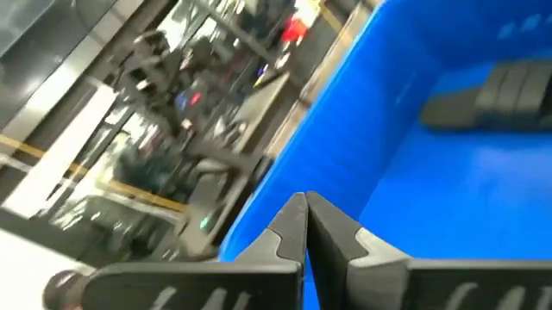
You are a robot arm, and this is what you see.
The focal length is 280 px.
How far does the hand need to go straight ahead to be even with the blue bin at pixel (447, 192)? 276 millimetres
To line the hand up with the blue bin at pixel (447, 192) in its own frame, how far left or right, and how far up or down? 238 millimetres to the right, 144 millimetres down
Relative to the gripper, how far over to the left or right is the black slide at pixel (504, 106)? 304 millimetres to the right
